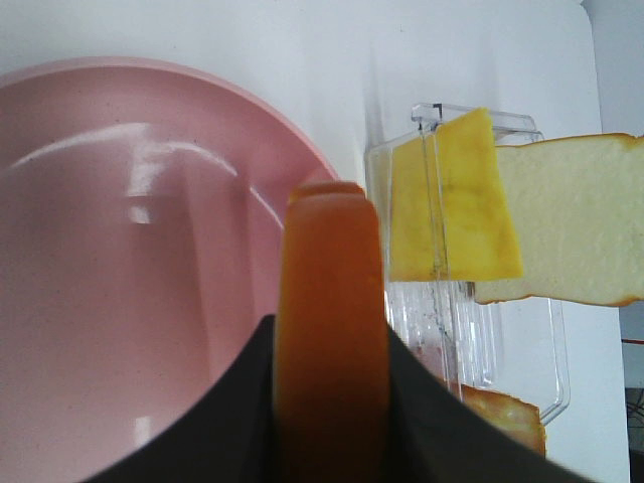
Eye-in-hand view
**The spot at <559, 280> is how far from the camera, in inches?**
I'd estimate 12.4 inches.

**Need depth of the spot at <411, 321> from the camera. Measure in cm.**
28.1 centimeters from the camera.

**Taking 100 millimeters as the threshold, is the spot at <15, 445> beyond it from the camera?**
yes

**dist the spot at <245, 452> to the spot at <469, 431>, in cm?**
Roughly 3.2 centimeters.

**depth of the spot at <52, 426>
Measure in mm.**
Roughly 165 millimeters.

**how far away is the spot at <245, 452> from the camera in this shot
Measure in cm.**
The spot at <245, 452> sits about 6.5 centimeters away.

